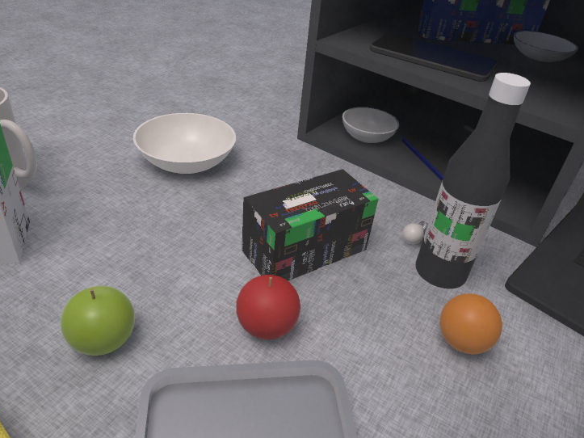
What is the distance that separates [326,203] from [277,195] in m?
0.053

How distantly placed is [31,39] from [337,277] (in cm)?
85.3

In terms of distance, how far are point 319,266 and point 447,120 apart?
446 mm

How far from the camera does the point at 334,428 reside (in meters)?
0.403

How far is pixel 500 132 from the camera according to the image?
441 millimetres

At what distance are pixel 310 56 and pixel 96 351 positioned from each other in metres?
0.477

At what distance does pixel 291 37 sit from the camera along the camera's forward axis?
1.162m

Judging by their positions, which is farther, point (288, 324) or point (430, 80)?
point (430, 80)

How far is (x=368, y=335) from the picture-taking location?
0.484m

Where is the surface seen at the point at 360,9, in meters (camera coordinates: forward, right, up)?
(0.735, 0.103, 0.314)

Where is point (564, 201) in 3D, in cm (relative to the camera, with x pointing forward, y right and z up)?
(70.6, 39.5, 2.5)

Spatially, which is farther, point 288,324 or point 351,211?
point 351,211

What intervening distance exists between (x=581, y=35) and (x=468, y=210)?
47.8 cm

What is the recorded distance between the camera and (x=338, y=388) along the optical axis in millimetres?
418

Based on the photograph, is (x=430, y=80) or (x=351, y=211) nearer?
(x=351, y=211)

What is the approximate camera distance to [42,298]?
48.7 centimetres

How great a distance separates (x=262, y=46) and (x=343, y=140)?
450 millimetres

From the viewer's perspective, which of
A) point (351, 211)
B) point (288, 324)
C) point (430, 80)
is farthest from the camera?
point (430, 80)

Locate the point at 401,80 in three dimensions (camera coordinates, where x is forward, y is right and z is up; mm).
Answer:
(627, 140, 177)

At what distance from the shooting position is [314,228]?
505mm

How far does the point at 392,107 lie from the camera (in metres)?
0.873

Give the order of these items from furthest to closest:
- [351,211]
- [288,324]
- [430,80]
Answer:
1. [430,80]
2. [351,211]
3. [288,324]

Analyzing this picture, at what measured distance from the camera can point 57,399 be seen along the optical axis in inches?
16.01
